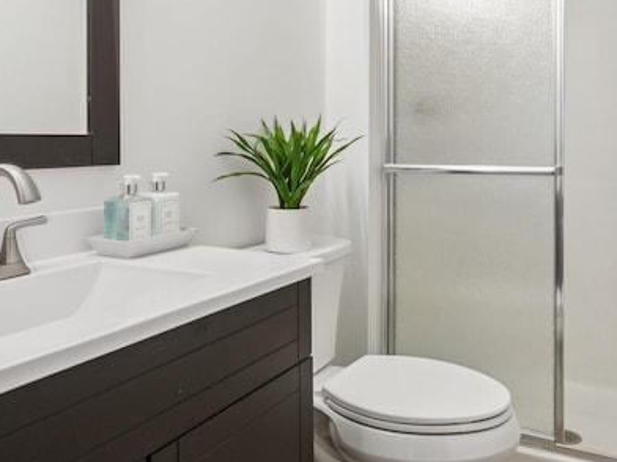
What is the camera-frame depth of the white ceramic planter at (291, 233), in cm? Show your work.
Edge pixels: (265, 230), (312, 230)
Real size across the line of sight ≈ 12.4 cm
Size in pixels = 312 - 265 = 47 px
Focal length ≈ 580 px
Depth = focal length · real size / size in pixels = 580 · 12.4 / 47 = 153.0 cm
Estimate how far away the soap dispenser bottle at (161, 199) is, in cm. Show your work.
Edge pixels: (158, 172), (169, 233)
Real size across the line of sight ≈ 13.4 cm
Size in pixels = √((169 - 158)² + (233 - 172)²) = 62 px
Depth = focal length · real size / size in pixels = 580 · 13.4 / 62 = 125.4 cm
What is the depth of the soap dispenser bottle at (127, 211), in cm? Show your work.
Edge pixels: (127, 175), (127, 241)
Real size across the line of sight ≈ 13.2 cm
Size in pixels = 241 - 175 = 66 px
Depth = focal length · real size / size in pixels = 580 · 13.2 / 66 = 116.0 cm
